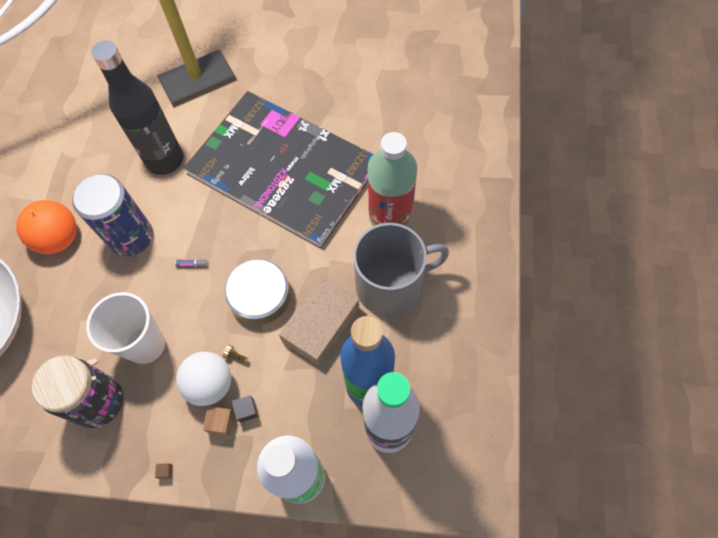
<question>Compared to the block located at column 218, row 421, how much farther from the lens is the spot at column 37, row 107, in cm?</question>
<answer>22.8</answer>
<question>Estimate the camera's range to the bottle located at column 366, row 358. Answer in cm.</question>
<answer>63.6</answer>
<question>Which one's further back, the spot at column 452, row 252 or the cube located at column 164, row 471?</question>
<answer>spot at column 452, row 252</answer>
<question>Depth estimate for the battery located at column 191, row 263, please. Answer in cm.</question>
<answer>87.8</answer>
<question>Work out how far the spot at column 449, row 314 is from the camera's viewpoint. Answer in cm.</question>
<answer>85.0</answer>
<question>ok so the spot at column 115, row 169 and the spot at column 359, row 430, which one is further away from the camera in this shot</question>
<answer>spot at column 115, row 169</answer>
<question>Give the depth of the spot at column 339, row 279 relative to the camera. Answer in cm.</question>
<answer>87.4</answer>
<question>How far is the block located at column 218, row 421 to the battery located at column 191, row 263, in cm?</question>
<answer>22.9</answer>
